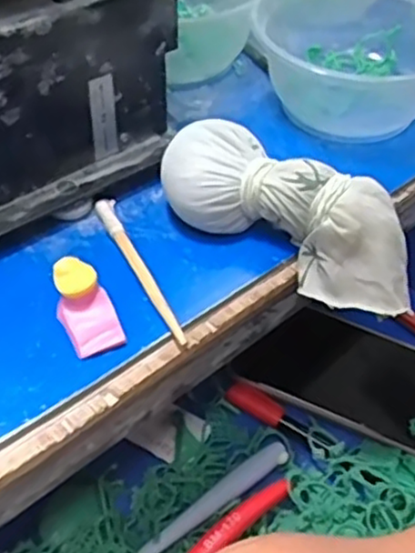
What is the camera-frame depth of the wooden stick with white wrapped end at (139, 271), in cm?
34.9
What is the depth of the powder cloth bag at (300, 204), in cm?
35.4
